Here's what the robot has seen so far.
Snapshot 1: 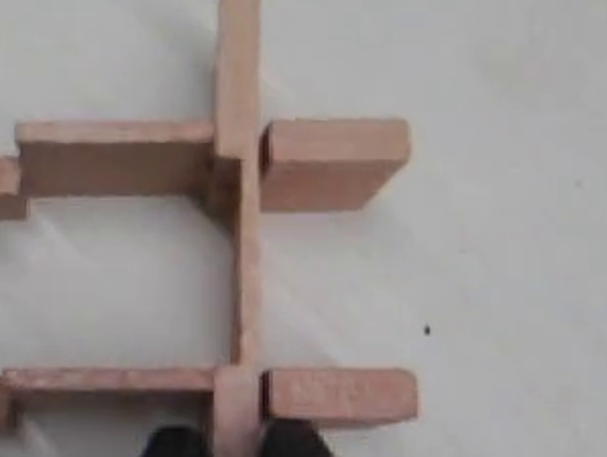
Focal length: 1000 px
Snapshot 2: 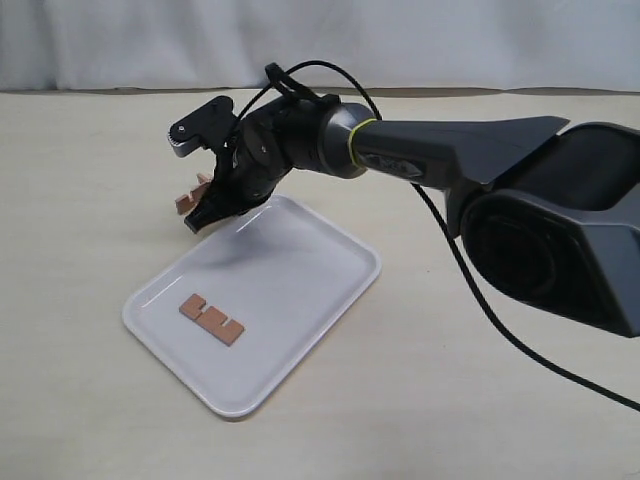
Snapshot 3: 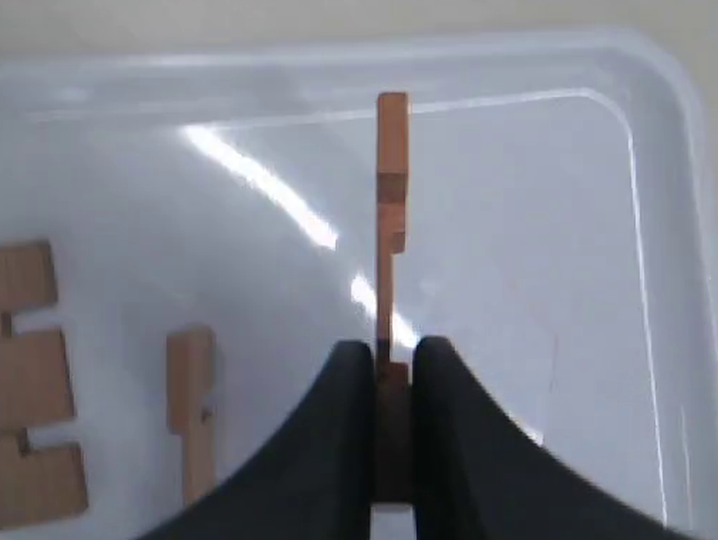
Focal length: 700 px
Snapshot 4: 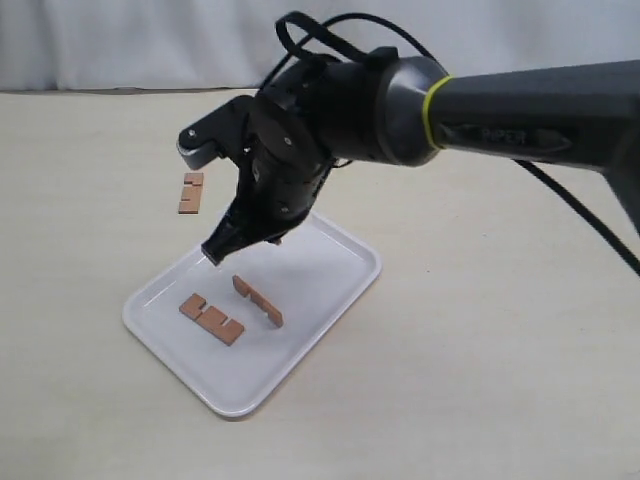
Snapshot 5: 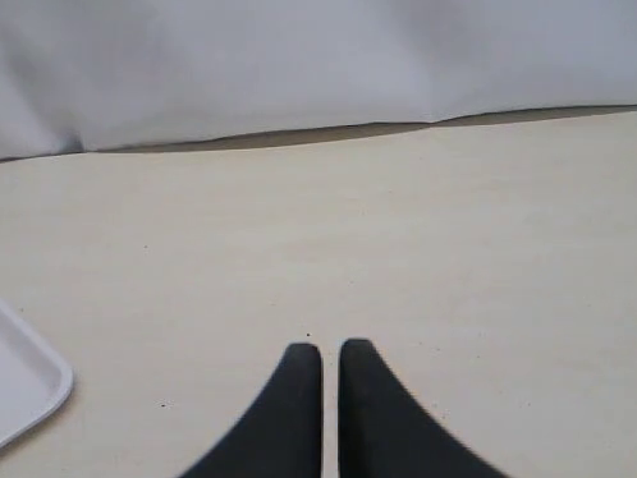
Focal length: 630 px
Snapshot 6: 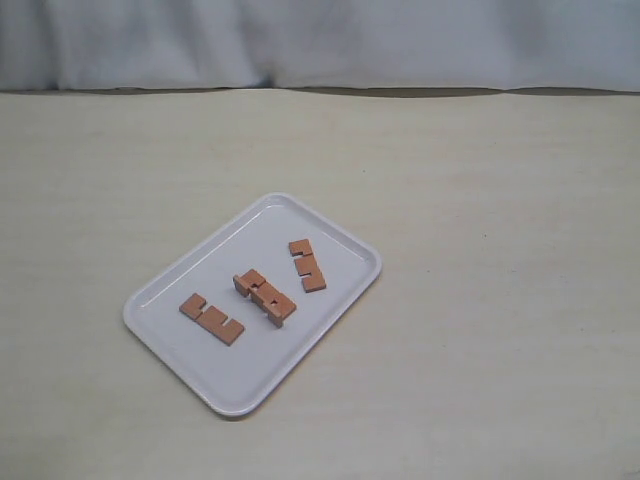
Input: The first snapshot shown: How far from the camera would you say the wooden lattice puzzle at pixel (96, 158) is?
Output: The wooden lattice puzzle at pixel (96, 158) lies at roughly 5.1 inches from the camera.
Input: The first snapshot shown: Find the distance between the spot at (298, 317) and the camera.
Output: The spot at (298, 317) is at a depth of 5.7 inches.
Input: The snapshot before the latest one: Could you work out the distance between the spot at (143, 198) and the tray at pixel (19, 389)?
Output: The distance from the spot at (143, 198) to the tray at pixel (19, 389) is 9.8 inches.
